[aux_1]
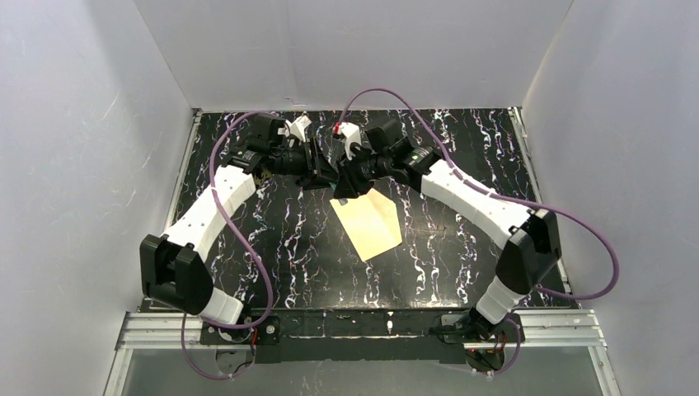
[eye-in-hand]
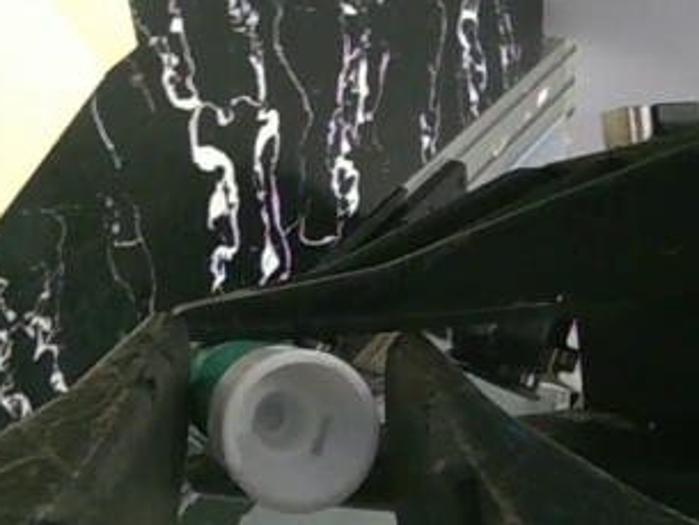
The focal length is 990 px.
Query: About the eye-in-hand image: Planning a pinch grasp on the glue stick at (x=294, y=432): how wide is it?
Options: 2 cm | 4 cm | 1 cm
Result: 2 cm
